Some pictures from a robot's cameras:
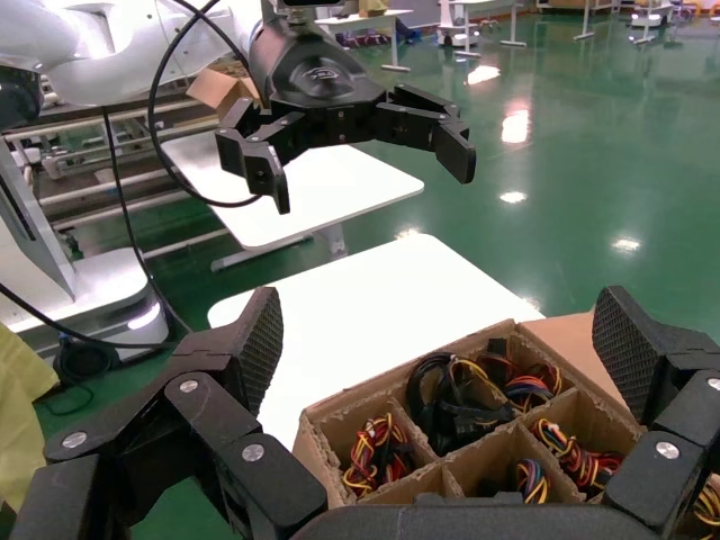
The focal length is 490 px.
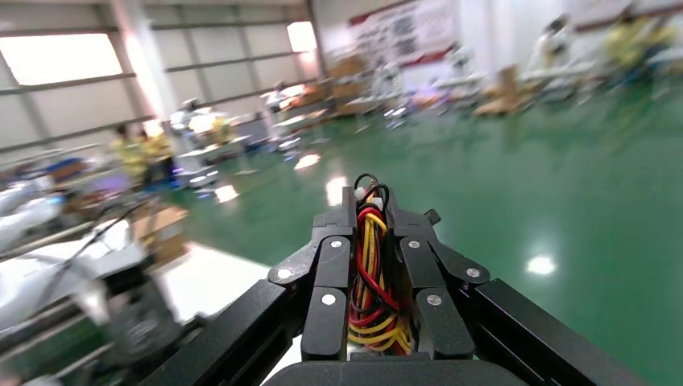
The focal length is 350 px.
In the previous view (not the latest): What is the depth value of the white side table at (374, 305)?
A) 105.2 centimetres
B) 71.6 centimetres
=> A)
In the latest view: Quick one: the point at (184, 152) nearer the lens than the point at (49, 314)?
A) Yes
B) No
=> B)
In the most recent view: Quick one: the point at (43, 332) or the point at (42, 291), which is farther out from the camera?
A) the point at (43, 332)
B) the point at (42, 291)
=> A)
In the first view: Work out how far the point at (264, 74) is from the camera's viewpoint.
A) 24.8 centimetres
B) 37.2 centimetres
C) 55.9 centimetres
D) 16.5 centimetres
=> B)
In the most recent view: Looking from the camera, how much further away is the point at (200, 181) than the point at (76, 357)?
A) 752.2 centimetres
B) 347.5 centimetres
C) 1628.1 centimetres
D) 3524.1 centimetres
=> B)
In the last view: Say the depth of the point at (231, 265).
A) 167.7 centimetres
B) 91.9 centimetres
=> A)
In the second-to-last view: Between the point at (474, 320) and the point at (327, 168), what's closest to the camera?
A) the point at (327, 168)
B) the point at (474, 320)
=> B)
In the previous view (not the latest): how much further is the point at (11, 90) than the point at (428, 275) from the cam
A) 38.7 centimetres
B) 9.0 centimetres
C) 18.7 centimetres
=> A)
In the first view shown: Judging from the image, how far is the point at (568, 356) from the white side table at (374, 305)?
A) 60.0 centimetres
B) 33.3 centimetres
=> A)
